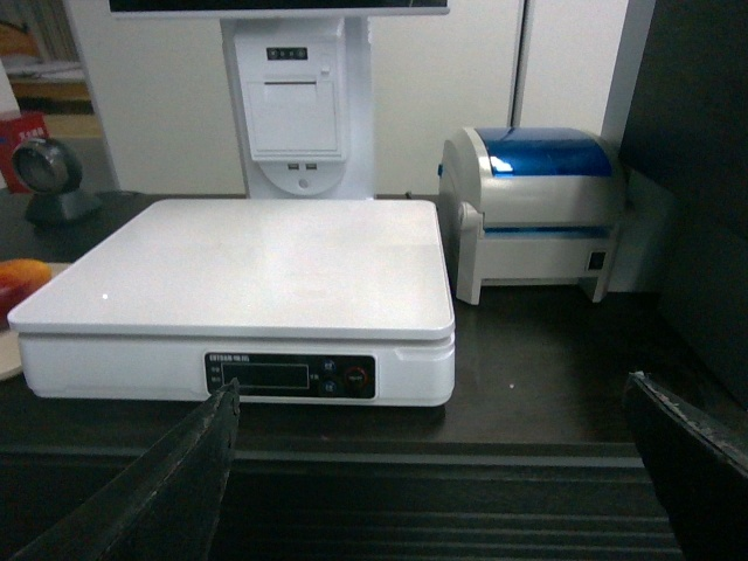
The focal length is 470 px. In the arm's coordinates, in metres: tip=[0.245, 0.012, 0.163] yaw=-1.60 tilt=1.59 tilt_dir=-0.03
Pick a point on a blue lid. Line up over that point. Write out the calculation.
Blue lid: at (539, 209)
Spot straight below the gripper: below the image
Error right in the image ≈ 0.146 m
Error up in the image ≈ 0.388 m
Image right, in the arm's axes = (cos(yaw), sin(yaw)) = (cos(-1.60), sin(-1.60)) = (-0.029, -1.000)
Image up, in the arm's axes = (-sin(yaw), cos(yaw)) = (1.000, -0.029)
Move = error right × image right + error up × image up = 0.146 × (-0.029, -1.000) + 0.388 × (1.000, -0.029) = (0.384, -0.157) m
Target = tip + move = (0.245, 0.012) + (0.384, -0.157) = (0.629, -0.145) m
Distance to move = √(0.384² + (-0.157)²) = 0.415 m
Lined up to begin with (within 0.02 m)? 0.415 ≥ 0.02, so no
